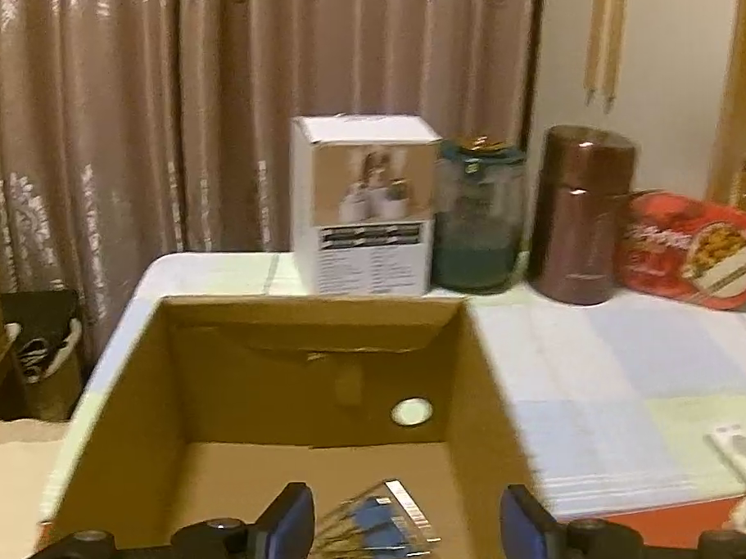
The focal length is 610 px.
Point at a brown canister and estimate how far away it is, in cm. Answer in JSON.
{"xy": [587, 169], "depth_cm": 63.7}
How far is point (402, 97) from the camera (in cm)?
144.8
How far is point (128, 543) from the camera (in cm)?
30.9
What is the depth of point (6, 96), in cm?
124.9
